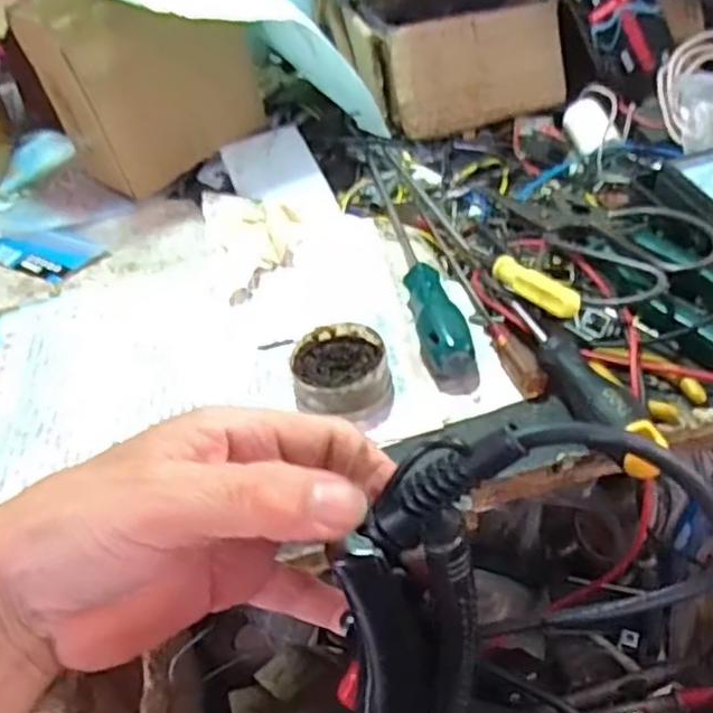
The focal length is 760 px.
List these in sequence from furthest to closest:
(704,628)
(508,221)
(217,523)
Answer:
(508,221) → (704,628) → (217,523)

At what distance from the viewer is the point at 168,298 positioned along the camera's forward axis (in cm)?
53.7

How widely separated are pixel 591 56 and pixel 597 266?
8.95 inches

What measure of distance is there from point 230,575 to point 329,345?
0.592 feet

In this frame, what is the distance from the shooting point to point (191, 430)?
0.260 metres

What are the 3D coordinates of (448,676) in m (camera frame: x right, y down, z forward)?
(0.033, 0.114, 0.266)

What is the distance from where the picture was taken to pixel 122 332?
51.4 centimetres

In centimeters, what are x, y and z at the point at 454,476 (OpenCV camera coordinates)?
(3.0, 3.7, 23.3)

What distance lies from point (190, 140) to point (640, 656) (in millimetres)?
509

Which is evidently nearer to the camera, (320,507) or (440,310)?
(320,507)

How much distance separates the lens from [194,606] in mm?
285

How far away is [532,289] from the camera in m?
0.438

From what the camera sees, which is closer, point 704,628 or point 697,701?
point 697,701

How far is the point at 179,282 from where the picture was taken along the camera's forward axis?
54.8cm

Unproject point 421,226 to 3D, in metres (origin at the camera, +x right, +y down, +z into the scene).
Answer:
(0.046, -0.093, 0.543)

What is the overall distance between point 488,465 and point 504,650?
280 mm

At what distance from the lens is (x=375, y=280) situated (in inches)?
20.32

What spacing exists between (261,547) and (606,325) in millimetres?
251

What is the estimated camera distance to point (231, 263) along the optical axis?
54.0 centimetres

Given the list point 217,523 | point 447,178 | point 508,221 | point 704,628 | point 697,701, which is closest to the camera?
point 217,523

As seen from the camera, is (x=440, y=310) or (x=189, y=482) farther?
(x=440, y=310)

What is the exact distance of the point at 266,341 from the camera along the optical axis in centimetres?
48.4

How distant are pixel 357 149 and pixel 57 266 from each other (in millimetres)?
262
